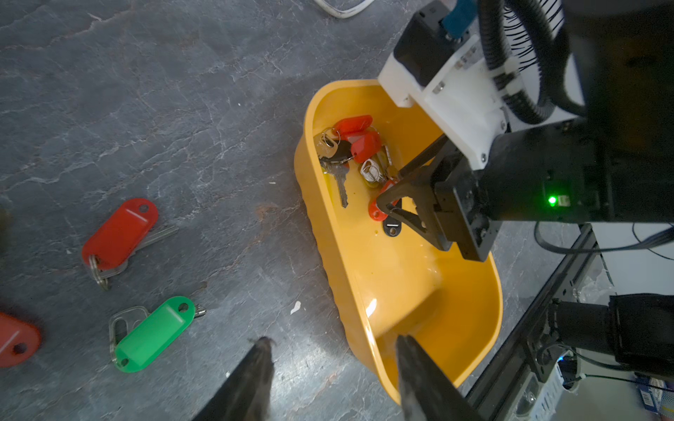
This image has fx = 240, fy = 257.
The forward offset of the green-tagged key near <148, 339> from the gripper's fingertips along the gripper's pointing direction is 39 mm.
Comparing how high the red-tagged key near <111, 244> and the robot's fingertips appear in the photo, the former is higher.
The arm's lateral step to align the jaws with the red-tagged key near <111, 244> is 145 mm to the left.
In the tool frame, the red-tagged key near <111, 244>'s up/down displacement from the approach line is 2 mm up.
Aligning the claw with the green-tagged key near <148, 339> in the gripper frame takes 120 mm to the left and 49 mm down.
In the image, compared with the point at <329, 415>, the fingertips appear higher.
